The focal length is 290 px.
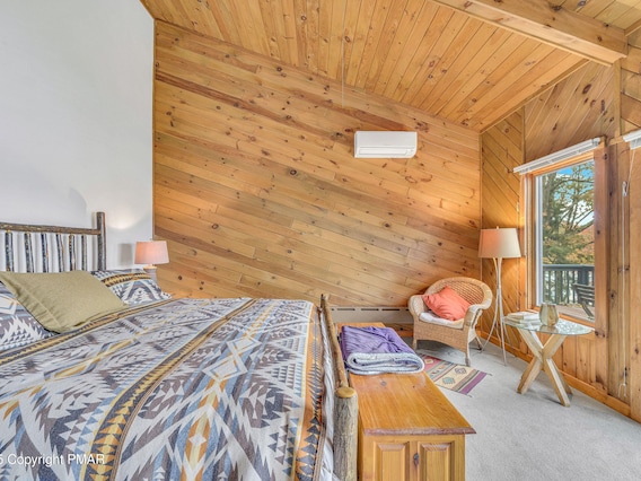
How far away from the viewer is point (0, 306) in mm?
1457

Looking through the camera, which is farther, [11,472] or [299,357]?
[299,357]

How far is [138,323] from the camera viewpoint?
1.71m

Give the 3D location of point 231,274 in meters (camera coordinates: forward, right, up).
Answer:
(3.71, -1.12, -0.44)

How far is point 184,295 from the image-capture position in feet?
12.2

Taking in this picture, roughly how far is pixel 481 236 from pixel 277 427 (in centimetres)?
310

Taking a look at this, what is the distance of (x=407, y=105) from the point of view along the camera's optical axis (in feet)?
11.8

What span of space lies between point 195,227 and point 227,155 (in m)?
0.99

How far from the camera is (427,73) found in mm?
3008

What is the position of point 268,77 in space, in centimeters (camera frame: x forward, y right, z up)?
(364, -65, 203)

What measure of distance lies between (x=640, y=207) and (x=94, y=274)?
3.99 meters

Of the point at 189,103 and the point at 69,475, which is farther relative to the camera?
the point at 189,103

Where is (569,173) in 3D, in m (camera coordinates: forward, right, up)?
(2.69, 2.32, 0.63)

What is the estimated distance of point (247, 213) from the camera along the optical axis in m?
3.68

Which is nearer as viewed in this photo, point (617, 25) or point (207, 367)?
point (207, 367)

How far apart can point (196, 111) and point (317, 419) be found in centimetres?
382

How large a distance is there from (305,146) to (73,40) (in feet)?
7.45

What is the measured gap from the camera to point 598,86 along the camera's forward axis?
2281 millimetres

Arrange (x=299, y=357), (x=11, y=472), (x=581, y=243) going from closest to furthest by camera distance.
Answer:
(x=11, y=472)
(x=299, y=357)
(x=581, y=243)

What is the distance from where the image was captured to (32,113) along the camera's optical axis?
2122mm

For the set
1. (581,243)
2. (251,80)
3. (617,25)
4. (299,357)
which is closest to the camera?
(299,357)

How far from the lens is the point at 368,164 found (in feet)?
11.9

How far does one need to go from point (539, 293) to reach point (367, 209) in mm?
2029
